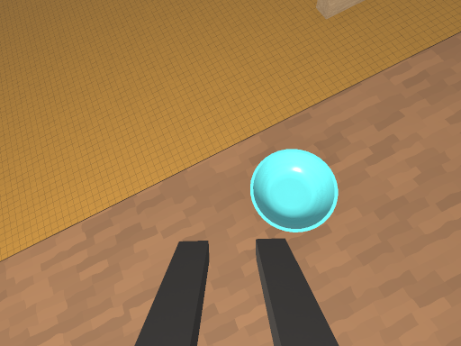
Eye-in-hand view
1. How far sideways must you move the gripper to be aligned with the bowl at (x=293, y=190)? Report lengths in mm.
That's 67 millimeters to the right.
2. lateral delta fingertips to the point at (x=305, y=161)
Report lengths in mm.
Something like 78 millimeters to the right.
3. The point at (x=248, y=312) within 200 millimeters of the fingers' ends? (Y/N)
Y
